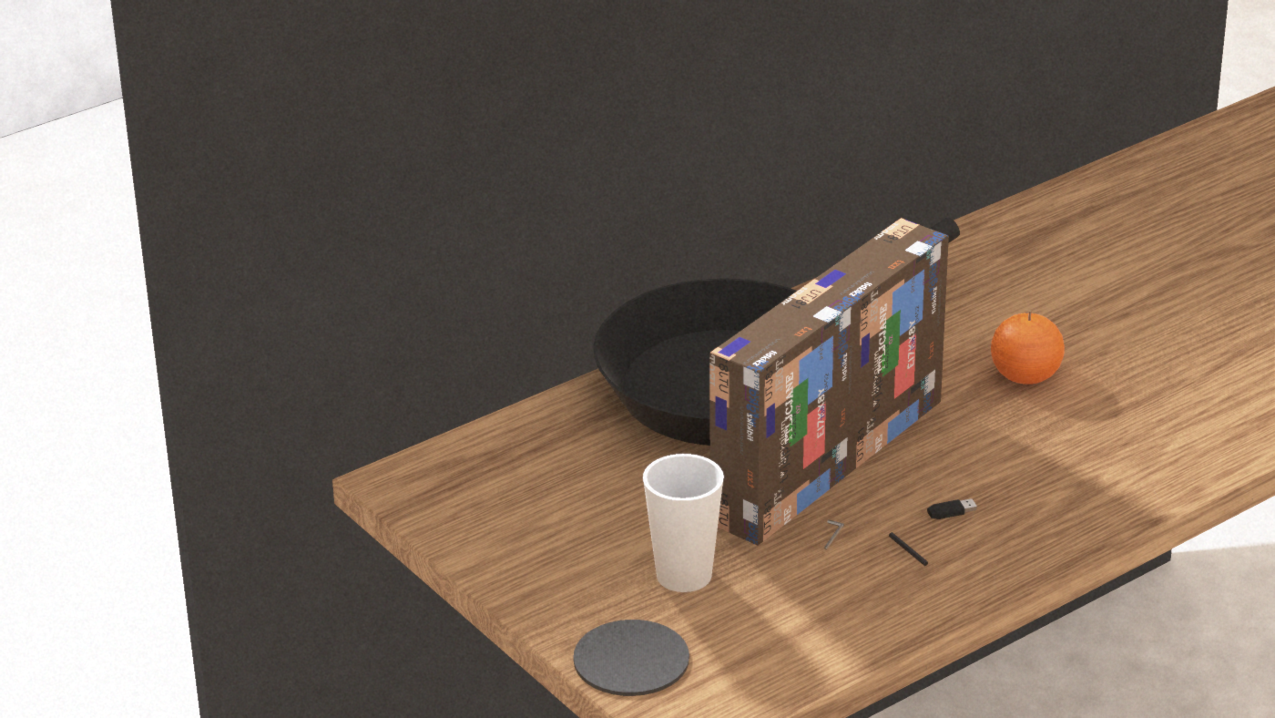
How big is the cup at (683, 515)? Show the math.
Actual size ≈ 11.5 cm
Edge pixels: (683, 454), (683, 591)
Apparent size = 591 - 454 = 137 px
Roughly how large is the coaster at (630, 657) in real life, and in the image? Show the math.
Actual size ≈ 9.3 cm
Edge pixels: (574, 657), (688, 657)
Apparent size = 688 - 574 = 114 px
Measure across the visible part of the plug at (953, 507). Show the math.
Actual size ≈ 4.4 cm
Edge pixels: (928, 513), (976, 503)
Apparent size = √((976 - 928)² + (513 - 503)²) = 49 px
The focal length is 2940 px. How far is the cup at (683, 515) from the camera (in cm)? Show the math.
Depth = focal length · actual size / apparent size = 2940 · 11.5 / 137 = 246.8 cm
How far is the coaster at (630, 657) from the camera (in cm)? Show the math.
Depth = focal length · actual size / apparent size = 2940 · 9.3 / 114 = 239.8 cm
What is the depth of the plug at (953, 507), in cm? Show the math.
Depth = focal length · actual size / apparent size = 2940 · 4.4 / 49 = 264.0 cm
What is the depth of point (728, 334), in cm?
279.4
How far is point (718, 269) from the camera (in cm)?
323.1
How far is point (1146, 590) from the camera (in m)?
3.978
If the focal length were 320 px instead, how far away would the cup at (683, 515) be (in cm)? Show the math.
Depth = focal length · actual size / apparent size = 320 · 11.5 / 137 = 26.9 cm
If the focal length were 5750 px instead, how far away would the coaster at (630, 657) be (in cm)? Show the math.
Depth = focal length · actual size / apparent size = 5750 · 9.3 / 114 = 469.1 cm
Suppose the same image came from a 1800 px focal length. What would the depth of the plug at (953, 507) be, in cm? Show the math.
Depth = focal length · actual size / apparent size = 1800 · 4.4 / 49 = 161.6 cm
